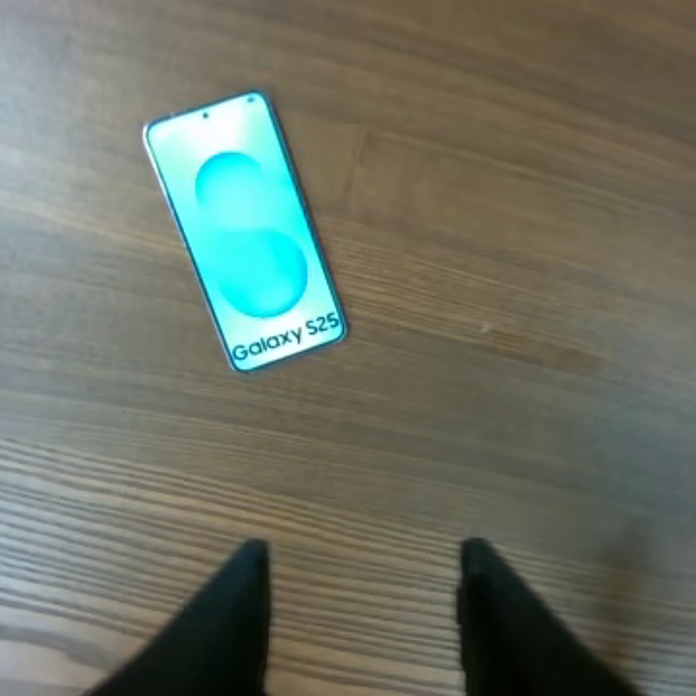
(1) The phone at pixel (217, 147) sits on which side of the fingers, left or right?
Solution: left
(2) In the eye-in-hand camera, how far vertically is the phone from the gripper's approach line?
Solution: 0.021 metres up
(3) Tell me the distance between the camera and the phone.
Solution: 0.340 metres
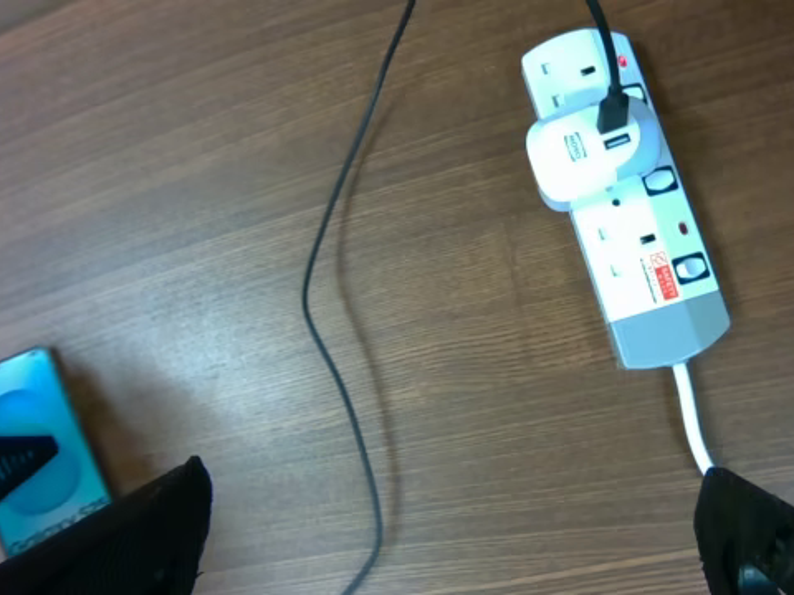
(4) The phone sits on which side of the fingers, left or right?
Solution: left
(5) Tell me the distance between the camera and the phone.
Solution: 0.393 metres
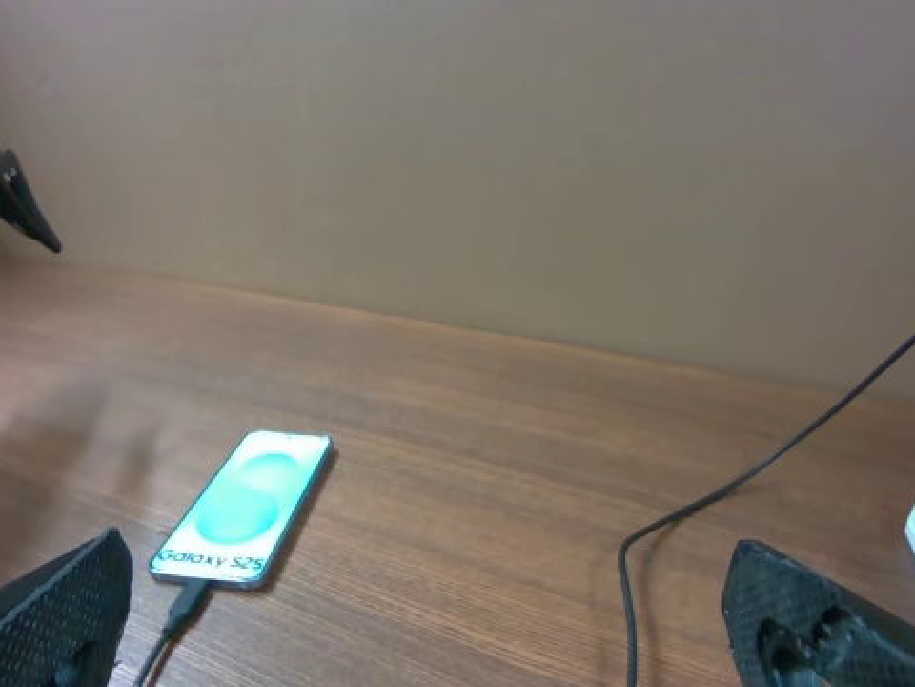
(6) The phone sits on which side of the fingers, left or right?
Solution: left
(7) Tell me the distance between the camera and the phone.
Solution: 0.358 metres
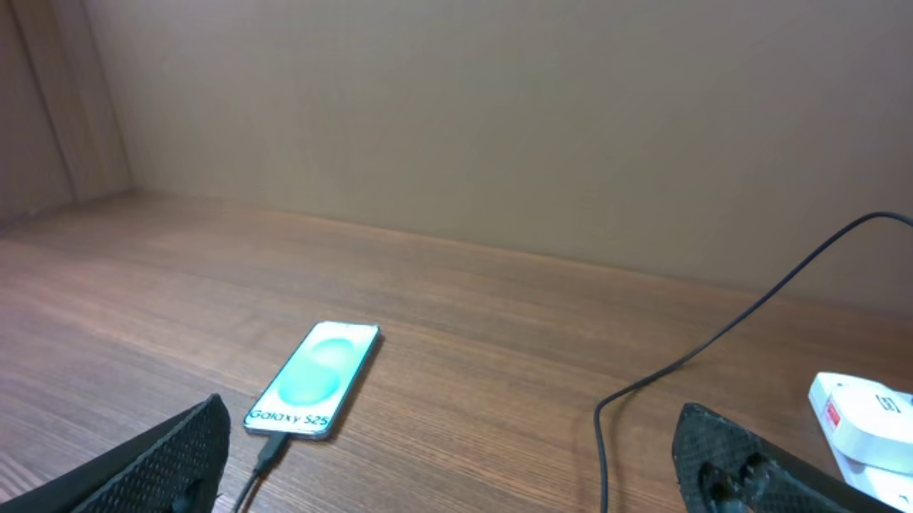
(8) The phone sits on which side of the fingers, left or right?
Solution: left
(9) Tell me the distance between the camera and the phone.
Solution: 0.358 metres
